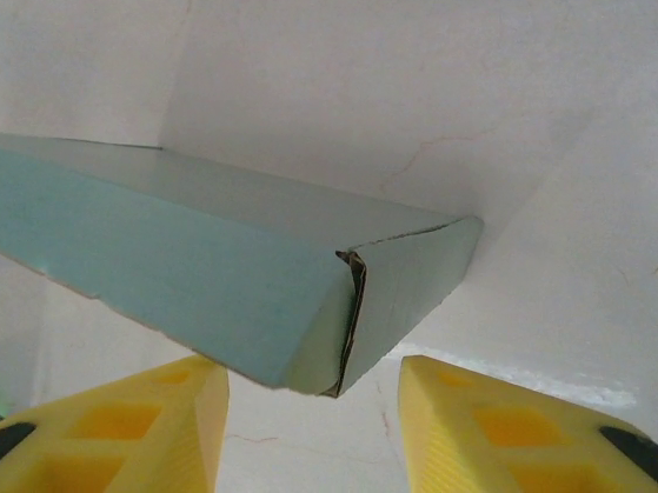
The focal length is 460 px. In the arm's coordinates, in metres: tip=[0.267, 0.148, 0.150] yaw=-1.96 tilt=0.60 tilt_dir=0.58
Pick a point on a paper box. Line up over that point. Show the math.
Paper box: pixel (292, 281)
Where the gripper would land: (414, 288)
Offset right in the picture ≈ 0.001 m
Offset up in the picture ≈ 0.023 m
Picture right, in the arm's axes = (cos(yaw), sin(yaw)) = (cos(-1.96), sin(-1.96)) = (-0.379, -0.925)
Picture up, in the arm's axes = (-sin(yaw), cos(yaw)) = (0.925, -0.379)
Move = offset right × picture right + offset up × picture up = 0.001 × (-0.379, -0.925) + 0.023 × (0.925, -0.379) = (0.021, -0.010) m
Target = tip + move = (0.267, 0.148) + (0.021, -0.010) = (0.288, 0.138) m
Length of the move = √(0.021² + (-0.010)²) = 0.023 m
Lined up already (within 0.02 m)? 0.023 ≥ 0.02, so no
